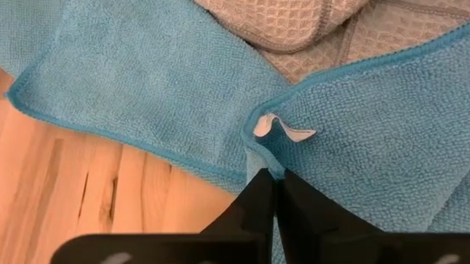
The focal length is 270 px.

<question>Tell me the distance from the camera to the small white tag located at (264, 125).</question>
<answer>Approx. 14.1 cm.</answer>
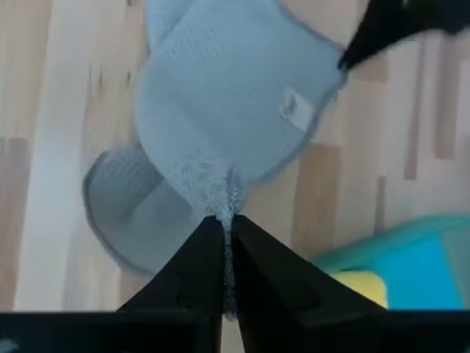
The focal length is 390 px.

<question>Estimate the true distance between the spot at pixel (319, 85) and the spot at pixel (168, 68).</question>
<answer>Approx. 15.5 cm.</answer>
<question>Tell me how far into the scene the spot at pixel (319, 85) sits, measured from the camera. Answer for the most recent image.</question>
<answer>Approx. 41.1 cm.</answer>
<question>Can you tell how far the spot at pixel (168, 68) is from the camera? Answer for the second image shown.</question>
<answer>Approx. 37.7 cm.</answer>
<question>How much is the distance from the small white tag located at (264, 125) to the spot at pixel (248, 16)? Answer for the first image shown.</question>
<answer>Approx. 7.8 cm.</answer>
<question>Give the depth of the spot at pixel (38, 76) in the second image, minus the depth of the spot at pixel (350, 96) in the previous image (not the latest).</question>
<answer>21.3 cm.</answer>
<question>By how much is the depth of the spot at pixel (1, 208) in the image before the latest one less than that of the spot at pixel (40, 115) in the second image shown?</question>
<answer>16.3 cm.</answer>
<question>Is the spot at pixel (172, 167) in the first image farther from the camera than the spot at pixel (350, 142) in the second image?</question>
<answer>No.</answer>
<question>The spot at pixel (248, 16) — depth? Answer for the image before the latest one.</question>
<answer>Approx. 17.4 cm.</answer>
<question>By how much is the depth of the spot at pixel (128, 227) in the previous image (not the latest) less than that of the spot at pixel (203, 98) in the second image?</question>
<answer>21.5 cm.</answer>
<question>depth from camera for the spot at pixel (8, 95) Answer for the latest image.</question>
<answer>Approx. 34.3 cm.</answer>
